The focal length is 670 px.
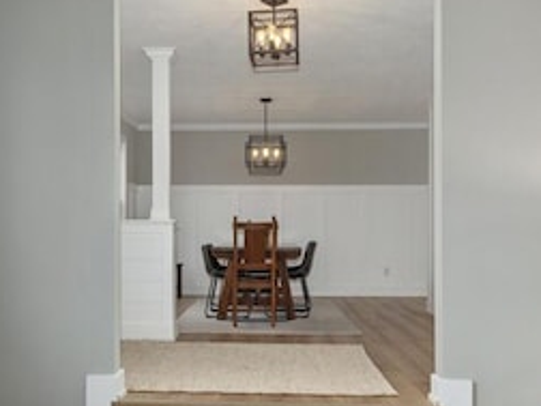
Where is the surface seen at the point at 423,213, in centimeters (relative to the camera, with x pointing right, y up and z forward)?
(213, -17, 952)

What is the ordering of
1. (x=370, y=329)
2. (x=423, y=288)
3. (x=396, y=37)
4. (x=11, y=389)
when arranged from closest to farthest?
(x=11, y=389), (x=396, y=37), (x=370, y=329), (x=423, y=288)

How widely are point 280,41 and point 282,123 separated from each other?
557cm

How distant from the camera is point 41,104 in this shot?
3.55m

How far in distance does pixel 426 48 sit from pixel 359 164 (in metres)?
4.03

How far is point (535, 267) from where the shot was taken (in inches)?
139

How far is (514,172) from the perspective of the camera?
3.55 metres

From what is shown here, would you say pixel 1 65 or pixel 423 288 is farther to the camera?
pixel 423 288

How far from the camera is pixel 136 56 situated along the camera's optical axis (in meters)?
5.92

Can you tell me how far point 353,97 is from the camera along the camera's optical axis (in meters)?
7.81

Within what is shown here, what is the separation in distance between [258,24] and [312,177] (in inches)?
224

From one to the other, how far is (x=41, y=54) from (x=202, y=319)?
146 inches

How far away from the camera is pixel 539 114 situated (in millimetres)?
3576

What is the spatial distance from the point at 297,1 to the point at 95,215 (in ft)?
6.57

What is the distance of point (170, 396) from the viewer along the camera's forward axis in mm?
3672

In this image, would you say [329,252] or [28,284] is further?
[329,252]

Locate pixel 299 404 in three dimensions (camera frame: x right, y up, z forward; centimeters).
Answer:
(15, -110, 358)

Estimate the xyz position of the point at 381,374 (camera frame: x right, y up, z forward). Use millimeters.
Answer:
(713, -1129, 4343)

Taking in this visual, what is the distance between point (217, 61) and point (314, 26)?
129cm

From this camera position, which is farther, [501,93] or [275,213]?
[275,213]

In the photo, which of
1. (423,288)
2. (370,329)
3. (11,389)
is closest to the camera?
(11,389)

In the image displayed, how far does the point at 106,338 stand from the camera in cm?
350

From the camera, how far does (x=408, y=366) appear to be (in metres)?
4.68
